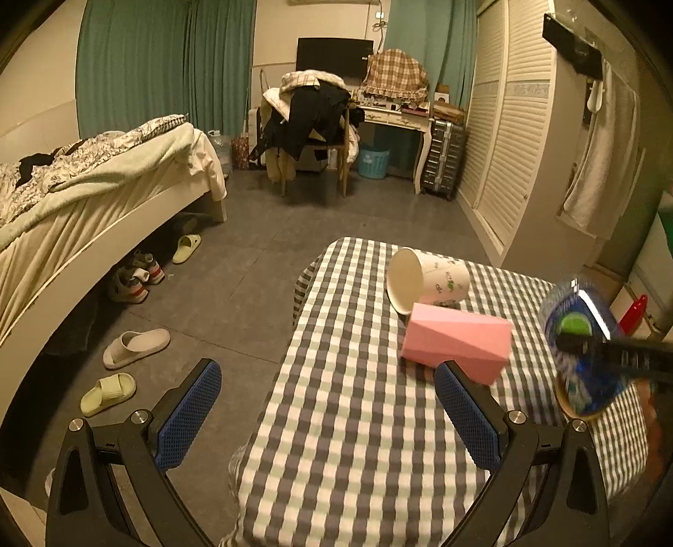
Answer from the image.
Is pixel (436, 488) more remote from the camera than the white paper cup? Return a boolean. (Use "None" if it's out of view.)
false
